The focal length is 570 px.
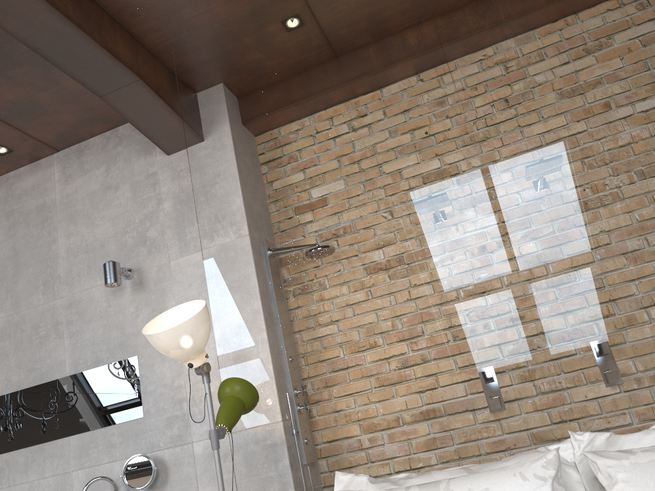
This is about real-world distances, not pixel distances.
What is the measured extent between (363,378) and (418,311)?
14.6 inches

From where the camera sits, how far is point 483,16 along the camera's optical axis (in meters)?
2.66

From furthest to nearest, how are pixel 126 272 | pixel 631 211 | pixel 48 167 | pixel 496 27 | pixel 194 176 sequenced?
1. pixel 48 167
2. pixel 126 272
3. pixel 194 176
4. pixel 496 27
5. pixel 631 211

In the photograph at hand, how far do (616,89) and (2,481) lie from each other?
4.17 metres

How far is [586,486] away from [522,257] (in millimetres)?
887

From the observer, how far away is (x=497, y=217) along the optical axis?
7.89 feet

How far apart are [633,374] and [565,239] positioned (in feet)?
1.86

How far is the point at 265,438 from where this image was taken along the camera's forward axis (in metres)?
2.50

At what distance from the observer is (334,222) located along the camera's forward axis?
265 cm

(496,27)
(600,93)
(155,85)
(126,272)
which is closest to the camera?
(600,93)

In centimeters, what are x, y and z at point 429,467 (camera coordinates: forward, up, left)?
(225, -88, -40)

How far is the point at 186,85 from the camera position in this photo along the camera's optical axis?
3.15 m

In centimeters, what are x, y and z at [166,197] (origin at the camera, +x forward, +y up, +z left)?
(379, 32, 108)

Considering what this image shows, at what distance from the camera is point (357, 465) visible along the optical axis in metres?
2.34

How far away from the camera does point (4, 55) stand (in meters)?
3.24

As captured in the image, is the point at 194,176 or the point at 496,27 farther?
the point at 194,176

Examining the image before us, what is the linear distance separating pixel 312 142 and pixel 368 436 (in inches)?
55.0

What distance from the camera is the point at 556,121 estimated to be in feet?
7.95

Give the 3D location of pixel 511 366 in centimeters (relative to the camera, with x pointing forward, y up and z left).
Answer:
(224, -48, -73)

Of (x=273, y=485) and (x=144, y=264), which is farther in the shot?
(x=144, y=264)

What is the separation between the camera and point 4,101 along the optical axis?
11.8 feet

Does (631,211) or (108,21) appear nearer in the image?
(631,211)

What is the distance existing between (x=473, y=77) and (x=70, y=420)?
3133 mm
